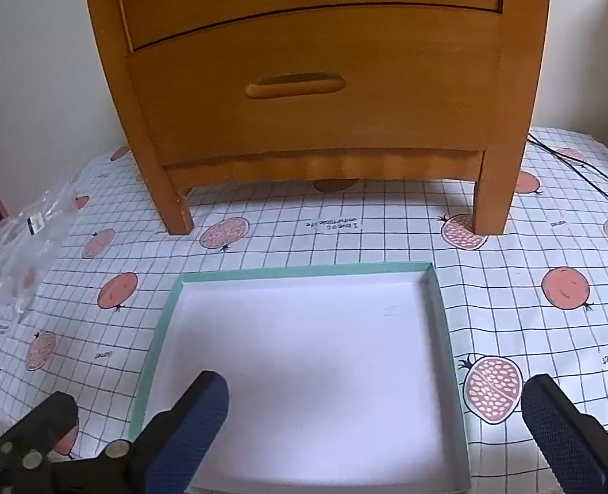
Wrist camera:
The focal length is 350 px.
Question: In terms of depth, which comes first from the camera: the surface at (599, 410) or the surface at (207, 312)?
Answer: the surface at (599, 410)

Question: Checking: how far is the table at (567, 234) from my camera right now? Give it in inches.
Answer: 15.8 inches

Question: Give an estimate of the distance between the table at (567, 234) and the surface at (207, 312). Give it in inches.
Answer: 19.5 inches

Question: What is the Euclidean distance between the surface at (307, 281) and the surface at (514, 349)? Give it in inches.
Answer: 9.7 inches

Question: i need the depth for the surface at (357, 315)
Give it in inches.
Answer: 14.8 inches

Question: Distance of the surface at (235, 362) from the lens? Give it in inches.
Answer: 14.0 inches

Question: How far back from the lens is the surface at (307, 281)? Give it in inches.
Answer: 16.6 inches

